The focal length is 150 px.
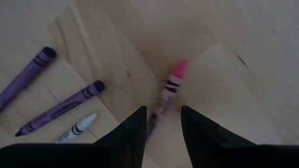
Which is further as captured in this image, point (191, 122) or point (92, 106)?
point (92, 106)

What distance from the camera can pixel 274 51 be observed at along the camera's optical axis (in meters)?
0.095

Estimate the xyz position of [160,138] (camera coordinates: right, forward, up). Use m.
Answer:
(0.008, 0.121, -0.043)

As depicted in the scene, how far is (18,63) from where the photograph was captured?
11.9cm

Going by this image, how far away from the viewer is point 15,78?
0.121 meters

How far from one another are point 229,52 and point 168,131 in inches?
2.83

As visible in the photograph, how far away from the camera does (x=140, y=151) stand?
0.246 ft

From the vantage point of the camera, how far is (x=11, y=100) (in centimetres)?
12.7

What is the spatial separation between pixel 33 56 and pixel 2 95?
0.156 ft

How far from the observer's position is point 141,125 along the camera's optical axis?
7.4 centimetres

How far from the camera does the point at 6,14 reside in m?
0.110

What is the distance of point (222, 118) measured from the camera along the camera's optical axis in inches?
4.37

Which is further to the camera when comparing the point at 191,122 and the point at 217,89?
the point at 217,89

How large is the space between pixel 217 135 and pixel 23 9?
0.148 meters

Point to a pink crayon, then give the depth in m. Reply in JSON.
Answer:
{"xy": [169, 89], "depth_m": 0.109}

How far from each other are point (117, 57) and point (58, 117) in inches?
2.94

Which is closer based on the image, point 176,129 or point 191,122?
point 191,122

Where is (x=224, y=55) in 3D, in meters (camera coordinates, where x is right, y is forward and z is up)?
(0.048, 0.100, 0.019)
